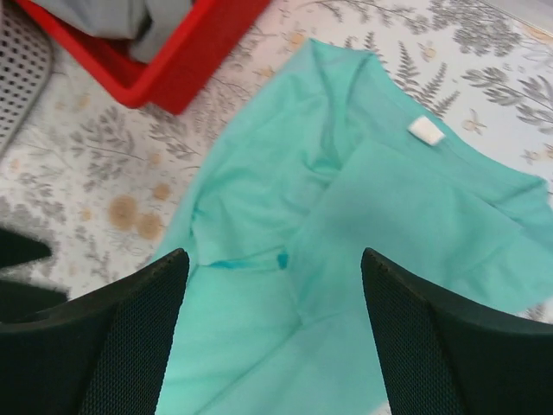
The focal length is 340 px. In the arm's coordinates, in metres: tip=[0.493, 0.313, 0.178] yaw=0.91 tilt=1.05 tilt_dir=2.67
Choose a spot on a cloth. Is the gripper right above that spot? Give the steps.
Cloth: at (317, 176)
Going straight down, the gripper lands at: (332, 258)
Error right in the image ≈ -0.012 m
Error up in the image ≈ 0.074 m
Image right, in the arm's axes = (cos(yaw), sin(yaw)) = (cos(0.91), sin(0.91)) = (0.614, 0.790)
Image up, in the arm's axes = (-sin(yaw), cos(yaw)) = (-0.790, 0.614)
Move = error right · image right + error up · image up = -0.012 · (0.614, 0.790) + 0.074 · (-0.790, 0.614) = (-0.066, 0.036) m
Goal = tip + move = (0.493, 0.313) + (-0.066, 0.036) = (0.427, 0.349) m
Length of the move = √((-0.066)² + 0.036²) = 0.075 m
Lined up (within 0.02 m)? 0.075 ≥ 0.02, so no
